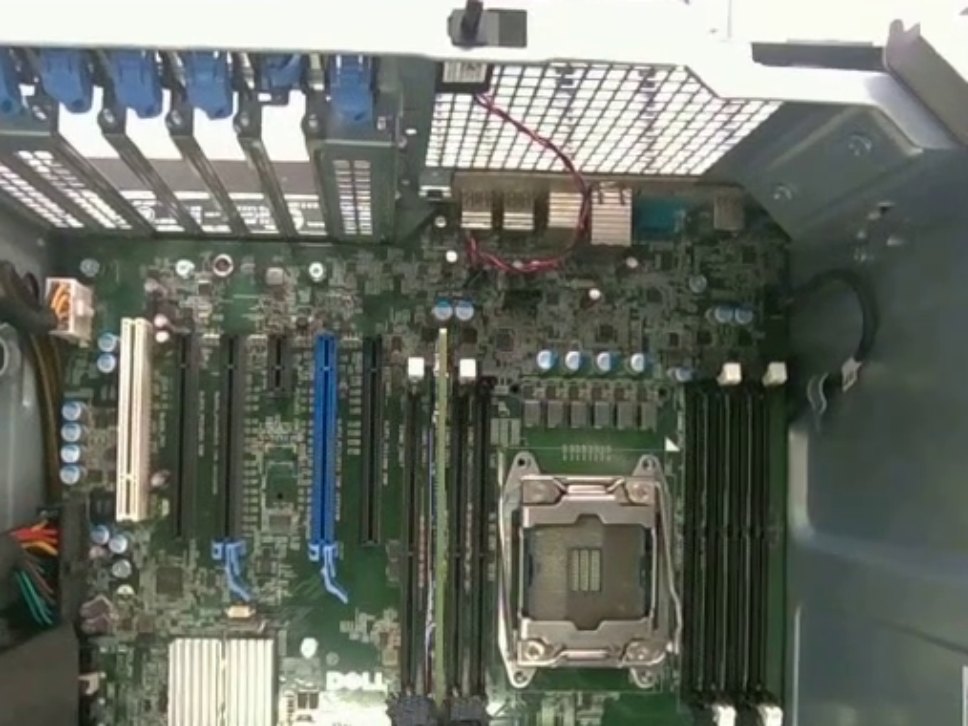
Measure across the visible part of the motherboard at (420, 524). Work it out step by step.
Physical size ≈ 30.5 cm
Edges: (92, 531), (781, 517)
Size in the image = sqrt((781 - 92)^2 + (531 - 517)^2) = 689 px
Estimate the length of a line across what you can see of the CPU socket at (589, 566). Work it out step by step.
Physical size ≈ 8.3 cm
Edges: (589, 476), (589, 665)
Size in the image = 665 - 476 = 189 px
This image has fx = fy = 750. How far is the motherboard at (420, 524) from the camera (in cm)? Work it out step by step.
Distance from the camera = focal length * physical size / size in the image = 750 * 30.5 / 689 = 33.2 cm
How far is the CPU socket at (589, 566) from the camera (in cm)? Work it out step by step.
Distance from the camera = focal length * physical size / size in the image = 750 * 8.3 / 189 = 32.9 cm
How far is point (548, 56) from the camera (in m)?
0.187
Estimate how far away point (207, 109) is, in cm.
22.0
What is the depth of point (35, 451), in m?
0.320
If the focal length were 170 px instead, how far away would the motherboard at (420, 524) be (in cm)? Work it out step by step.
Distance from the camera = focal length * physical size / size in the image = 170 * 30.5 / 689 = 7.5 cm
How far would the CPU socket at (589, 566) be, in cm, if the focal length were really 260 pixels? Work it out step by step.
Distance from the camera = focal length * physical size / size in the image = 260 * 8.3 / 189 = 11.4 cm
